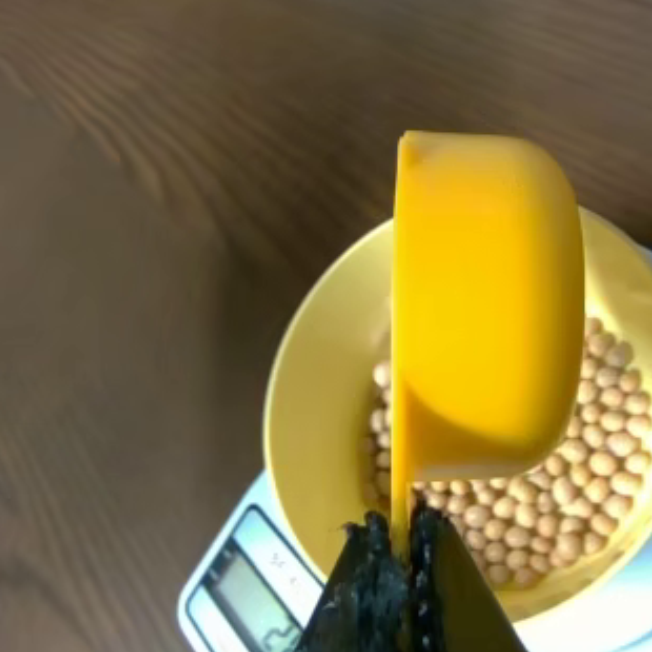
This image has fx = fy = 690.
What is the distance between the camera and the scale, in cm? 18.6 cm
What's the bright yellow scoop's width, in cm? 2.9 cm
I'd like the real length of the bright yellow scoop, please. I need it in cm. 5.4 cm
